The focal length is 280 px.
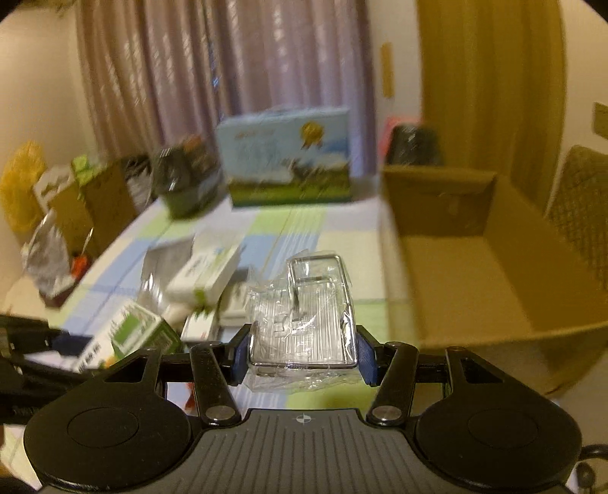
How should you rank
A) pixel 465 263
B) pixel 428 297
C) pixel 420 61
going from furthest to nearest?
pixel 420 61 > pixel 465 263 > pixel 428 297

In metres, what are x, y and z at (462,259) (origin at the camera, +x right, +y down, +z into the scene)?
(0.261, -0.006, 0.413)

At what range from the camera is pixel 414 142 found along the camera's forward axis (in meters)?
0.46

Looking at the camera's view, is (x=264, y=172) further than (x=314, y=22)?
No

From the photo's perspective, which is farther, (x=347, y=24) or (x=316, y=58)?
(x=316, y=58)

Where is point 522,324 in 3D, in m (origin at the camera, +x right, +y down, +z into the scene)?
(0.297, 0.083, 0.292)

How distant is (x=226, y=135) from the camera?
52.7cm

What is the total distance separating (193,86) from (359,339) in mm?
1625

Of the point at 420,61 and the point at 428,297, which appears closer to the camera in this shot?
the point at 428,297

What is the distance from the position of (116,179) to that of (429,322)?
1.48m

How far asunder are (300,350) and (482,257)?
1.354ft

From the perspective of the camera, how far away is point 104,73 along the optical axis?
46.74 inches

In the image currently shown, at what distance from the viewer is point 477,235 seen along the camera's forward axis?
0.45 m

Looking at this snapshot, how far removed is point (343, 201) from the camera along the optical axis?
1.944 ft

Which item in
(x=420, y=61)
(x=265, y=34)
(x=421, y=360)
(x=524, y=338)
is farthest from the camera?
(x=265, y=34)

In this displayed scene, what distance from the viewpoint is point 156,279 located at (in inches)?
14.69

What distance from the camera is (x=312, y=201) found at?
1.975ft

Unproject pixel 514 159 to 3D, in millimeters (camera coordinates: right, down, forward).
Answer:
(614, -300, 615)

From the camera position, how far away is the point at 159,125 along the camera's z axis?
4.535ft

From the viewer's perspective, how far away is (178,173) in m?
0.55

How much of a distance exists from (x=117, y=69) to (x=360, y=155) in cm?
159.8

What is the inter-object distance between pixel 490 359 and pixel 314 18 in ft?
5.08

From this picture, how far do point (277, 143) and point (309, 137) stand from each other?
0.07 meters
